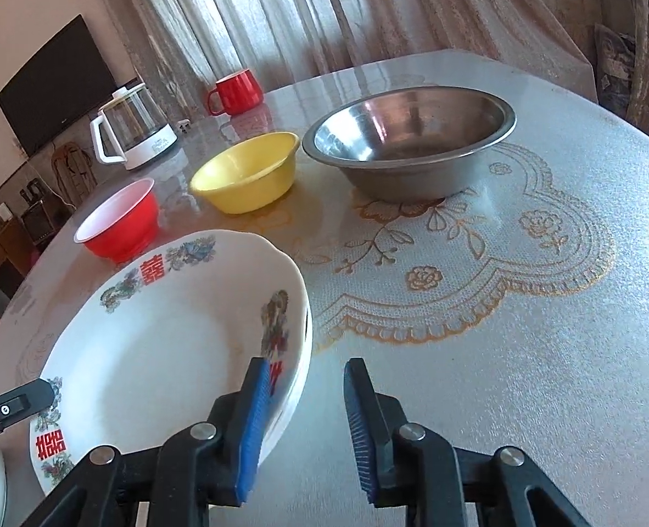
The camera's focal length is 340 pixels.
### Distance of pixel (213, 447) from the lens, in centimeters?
6.6cm

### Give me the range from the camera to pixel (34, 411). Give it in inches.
5.1in

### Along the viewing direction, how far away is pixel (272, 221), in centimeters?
28.8cm

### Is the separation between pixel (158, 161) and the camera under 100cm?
Yes

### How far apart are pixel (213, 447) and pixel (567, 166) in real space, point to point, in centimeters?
32.1cm

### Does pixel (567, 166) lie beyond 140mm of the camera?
Yes

